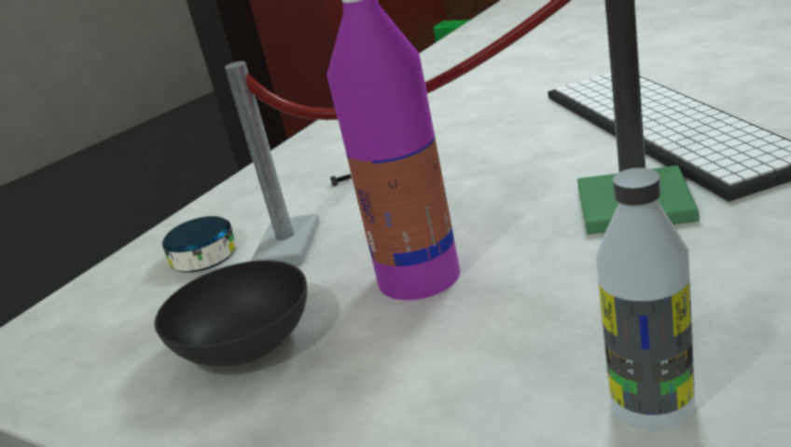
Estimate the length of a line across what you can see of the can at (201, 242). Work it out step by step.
True span ≈ 8.2 cm
Endpoints: (166, 255), (233, 232)
Apparent span = sqrt((233 - 166)^2 + (255 - 232)^2) = 71 px
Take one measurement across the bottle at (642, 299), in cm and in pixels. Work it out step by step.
True span ≈ 6.0 cm
Endpoints: (600, 301), (690, 297)
Apparent span = sqrt((690 - 600)^2 + (301 - 297)^2) = 90 px
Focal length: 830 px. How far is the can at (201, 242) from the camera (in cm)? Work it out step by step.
Depth = focal length * true span / apparent span = 830 * 8.2 / 71 = 95.9 cm
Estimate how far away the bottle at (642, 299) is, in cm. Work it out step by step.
Depth = focal length * true span / apparent span = 830 * 6.0 / 90 = 55.3 cm
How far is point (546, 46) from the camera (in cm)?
150.6
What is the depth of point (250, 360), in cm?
77.2
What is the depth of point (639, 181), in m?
0.546
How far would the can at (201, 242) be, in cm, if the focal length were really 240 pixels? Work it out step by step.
Depth = focal length * true span / apparent span = 240 * 8.2 / 71 = 27.7 cm
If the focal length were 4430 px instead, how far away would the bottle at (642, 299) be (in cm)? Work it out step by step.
Depth = focal length * true span / apparent span = 4430 * 6.0 / 90 = 295.3 cm
